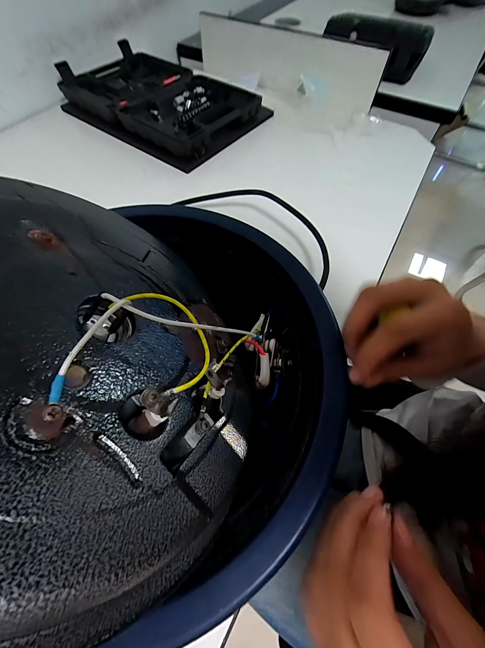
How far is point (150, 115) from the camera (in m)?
0.51
